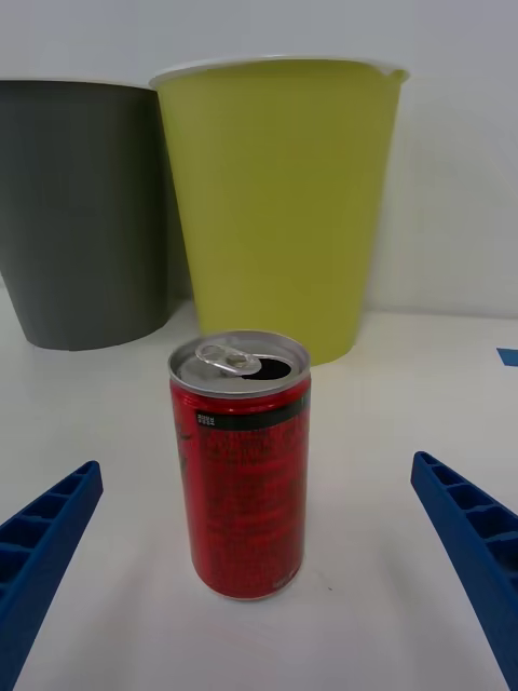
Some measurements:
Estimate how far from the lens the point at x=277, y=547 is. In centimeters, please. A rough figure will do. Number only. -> 17
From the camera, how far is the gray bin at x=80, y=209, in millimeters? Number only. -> 358
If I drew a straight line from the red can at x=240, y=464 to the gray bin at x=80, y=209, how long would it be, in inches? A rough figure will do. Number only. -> 12
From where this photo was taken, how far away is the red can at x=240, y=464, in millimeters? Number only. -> 143
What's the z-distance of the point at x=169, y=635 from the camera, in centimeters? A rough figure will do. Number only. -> 16
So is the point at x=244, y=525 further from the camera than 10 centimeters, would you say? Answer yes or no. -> Yes
